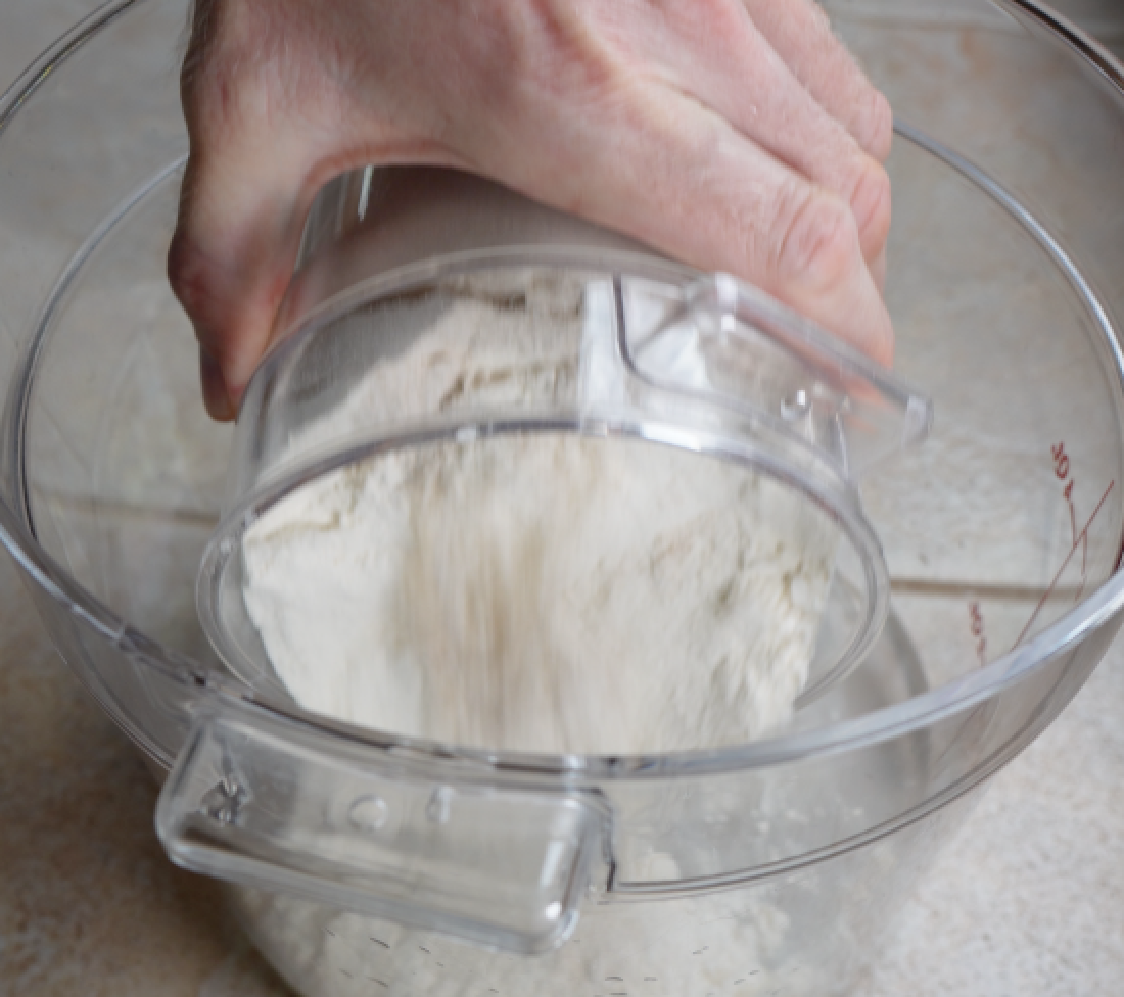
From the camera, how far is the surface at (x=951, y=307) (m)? 0.456 metres
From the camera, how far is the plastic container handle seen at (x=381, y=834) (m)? 0.286 metres
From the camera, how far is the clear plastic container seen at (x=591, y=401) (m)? 0.315 metres
